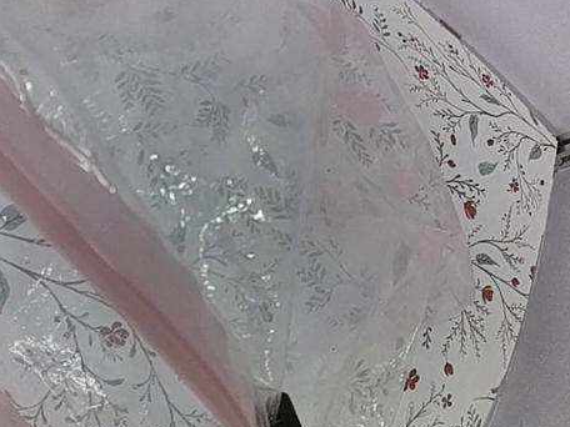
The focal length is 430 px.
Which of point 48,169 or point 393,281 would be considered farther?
point 393,281

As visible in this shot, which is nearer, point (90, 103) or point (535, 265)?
point (90, 103)

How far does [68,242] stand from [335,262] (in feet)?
0.547

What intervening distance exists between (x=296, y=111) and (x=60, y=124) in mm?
154

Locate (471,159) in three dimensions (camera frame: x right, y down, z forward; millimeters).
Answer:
(168, -47, 355)

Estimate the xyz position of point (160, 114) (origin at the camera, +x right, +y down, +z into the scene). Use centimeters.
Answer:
(-7.7, -6.1, 25.1)

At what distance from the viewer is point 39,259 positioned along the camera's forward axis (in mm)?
216

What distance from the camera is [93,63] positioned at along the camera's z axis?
0.238 meters

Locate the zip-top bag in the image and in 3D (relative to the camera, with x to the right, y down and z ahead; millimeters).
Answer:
[234, 144], at (-32, -44, 265)

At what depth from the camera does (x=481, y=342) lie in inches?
12.77

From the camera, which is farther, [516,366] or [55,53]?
[516,366]

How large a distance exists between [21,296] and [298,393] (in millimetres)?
177

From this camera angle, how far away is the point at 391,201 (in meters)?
0.302

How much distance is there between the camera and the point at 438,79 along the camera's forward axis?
1.176 feet

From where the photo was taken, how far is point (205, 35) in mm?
270

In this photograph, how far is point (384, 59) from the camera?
337 mm

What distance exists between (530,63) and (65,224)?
0.460 metres

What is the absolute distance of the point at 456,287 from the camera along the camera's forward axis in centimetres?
32.0
